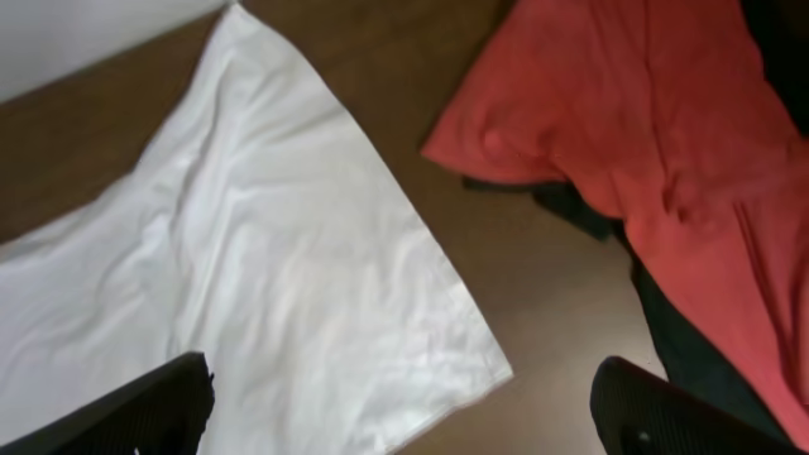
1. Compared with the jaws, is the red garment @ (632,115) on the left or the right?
Right, that's it.
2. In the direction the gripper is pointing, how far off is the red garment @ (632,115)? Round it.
35 cm in the pointing direction.
